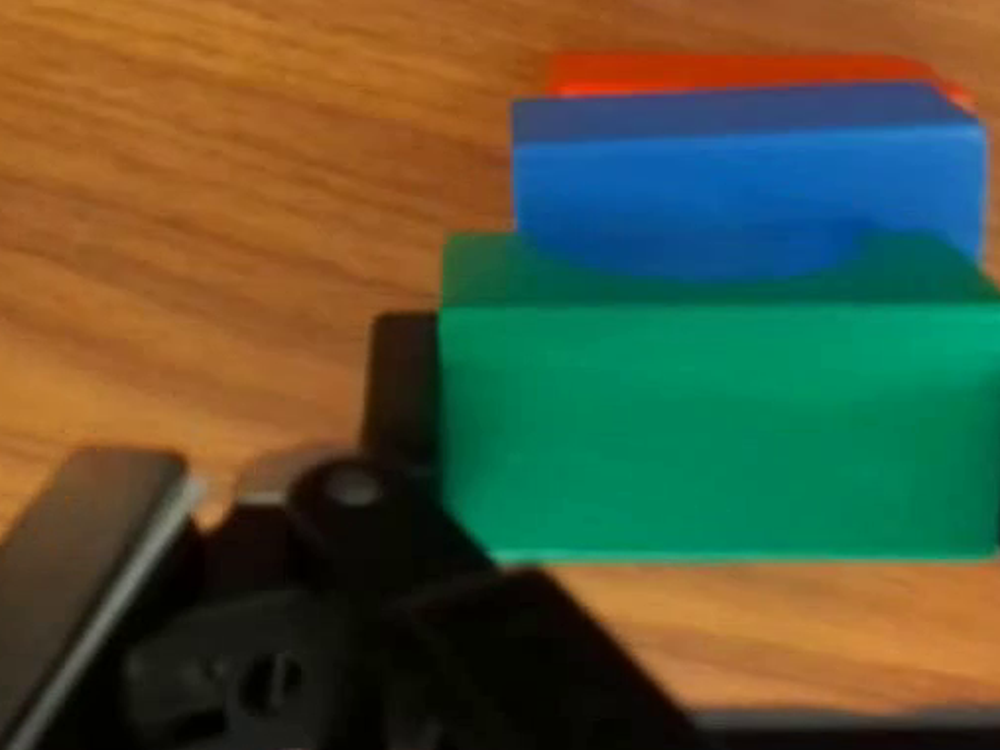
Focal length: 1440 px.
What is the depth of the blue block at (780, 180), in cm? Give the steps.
Actual span ~ 5.7 cm
Opposite edges: (513, 187), (987, 175)
Span in pixels = sqrt((987 - 513)**2 + (187 - 175)**2) = 474 px
Distance = focal length * actual span / span in pixels = 1440 * 5.7 / 474 = 17.3 cm
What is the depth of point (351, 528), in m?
0.115
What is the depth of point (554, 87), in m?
0.236
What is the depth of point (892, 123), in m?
0.173
